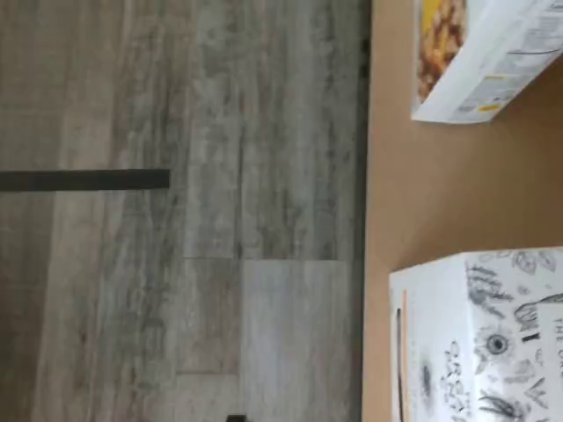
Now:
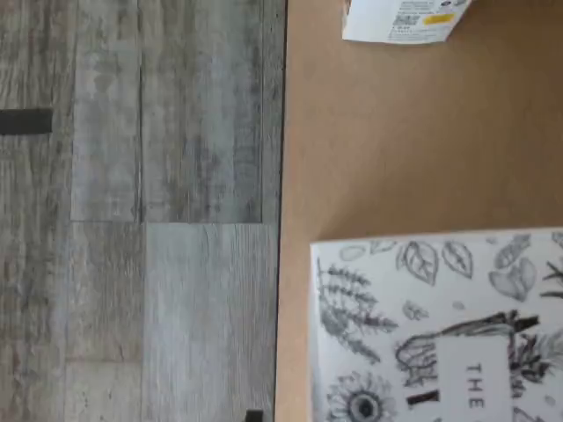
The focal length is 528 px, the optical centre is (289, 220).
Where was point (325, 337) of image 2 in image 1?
[472, 305]
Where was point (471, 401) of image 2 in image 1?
[558, 338]
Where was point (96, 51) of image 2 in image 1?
[206, 125]
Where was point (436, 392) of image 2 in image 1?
[538, 334]
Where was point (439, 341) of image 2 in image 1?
[538, 306]
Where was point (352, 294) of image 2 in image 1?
[487, 281]
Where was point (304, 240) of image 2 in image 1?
[384, 270]
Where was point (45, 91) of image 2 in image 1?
[164, 156]
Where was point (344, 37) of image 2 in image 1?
[413, 118]
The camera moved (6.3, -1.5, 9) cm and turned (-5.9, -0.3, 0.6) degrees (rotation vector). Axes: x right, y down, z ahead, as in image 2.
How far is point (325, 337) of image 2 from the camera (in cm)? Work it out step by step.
In image 1: (472, 305)
Lens distortion: small
Corrected for the turn = (472, 305) rotated by (5.9, 0.3, -0.6) degrees = (474, 248)
Disparity in x = 474 - 325 = 149 px
Pixels from centre = 474 - 289 = 185 px
Depth = (focal length * move right - pixels from centre * move ahead) / disparity = (528 * 6.3 - 185 * 9) / 149 = (3326.4 - 1665) / 149 = 1661.4 / 149 = 11.2 cm
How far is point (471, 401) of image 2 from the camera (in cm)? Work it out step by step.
In image 1: (558, 338)
Lens distortion: small
Corrected for the turn = (558, 338) rotated by (5.9, 0.3, -0.6) degrees = (558, 279)
Disparity in y = 279 - 401 = -122 px
Pixels from centre = 279 - 220 = 59 px
Depth = (focal length * move down - pixels from centre * move ahead) / disparity = (528 * (-1.5) - 59 * 9) / (-122) = (-792 - 531) / (-122) = -1323 / (-122) = 10.8 cm
